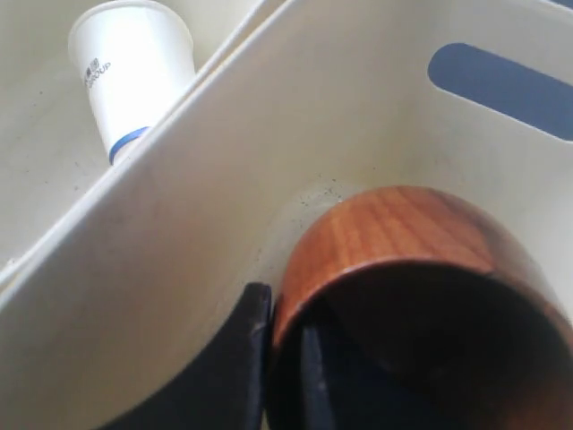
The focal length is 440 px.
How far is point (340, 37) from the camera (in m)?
0.198
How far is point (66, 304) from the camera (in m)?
0.102
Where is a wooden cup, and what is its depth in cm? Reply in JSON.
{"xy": [506, 348], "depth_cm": 11.4}
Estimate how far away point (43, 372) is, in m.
0.101
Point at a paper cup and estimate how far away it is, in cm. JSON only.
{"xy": [130, 47], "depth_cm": 24.4}
